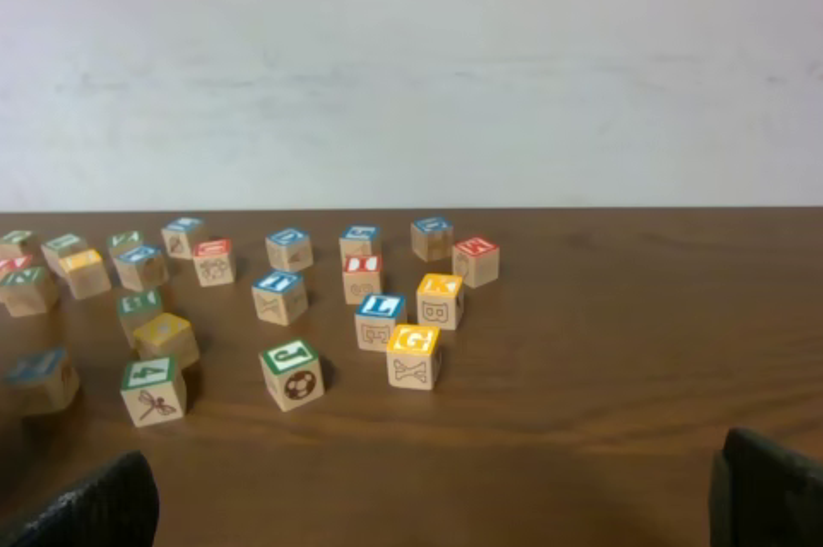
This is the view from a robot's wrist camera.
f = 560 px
Operator: Nudge the yellow block @ x=414, y=341 a little leftward in the picture: are the pale block @ x=288, y=361 and the yellow block @ x=414, y=341 then closer together or further apart?
Robot: Closer together
Operator: Which direction in the camera image, left or right, would you advise sending the gripper so it ends up farther from the pale block @ x=288, y=361?
Robot: Right
